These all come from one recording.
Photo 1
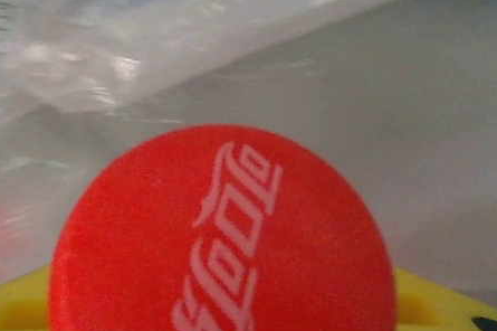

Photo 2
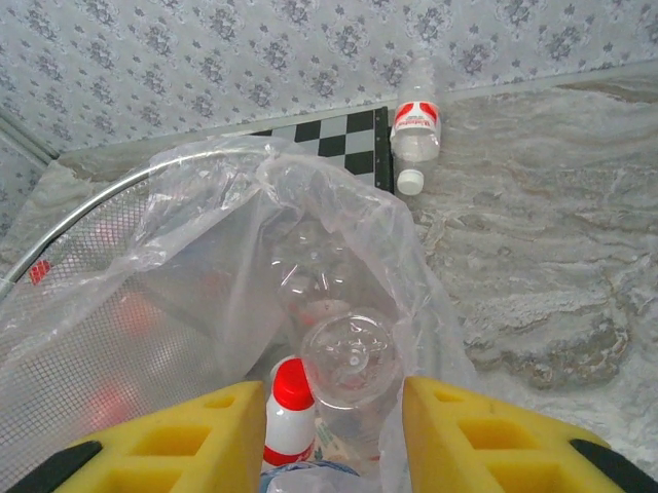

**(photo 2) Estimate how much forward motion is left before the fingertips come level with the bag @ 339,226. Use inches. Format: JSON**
{"answer_in": 4.7}

